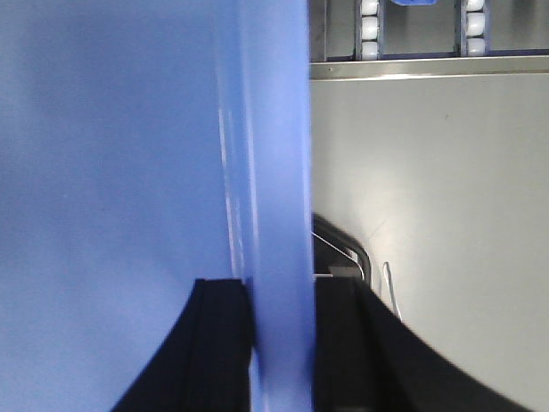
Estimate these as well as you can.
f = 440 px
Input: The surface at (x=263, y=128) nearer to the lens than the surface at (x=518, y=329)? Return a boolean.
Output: true
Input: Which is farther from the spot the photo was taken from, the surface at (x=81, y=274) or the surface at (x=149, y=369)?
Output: Of the surface at (x=81, y=274) and the surface at (x=149, y=369), the one with the larger depth is the surface at (x=81, y=274).
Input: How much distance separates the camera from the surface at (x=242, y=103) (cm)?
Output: The surface at (x=242, y=103) appears at a camera distance of 10.1 cm.
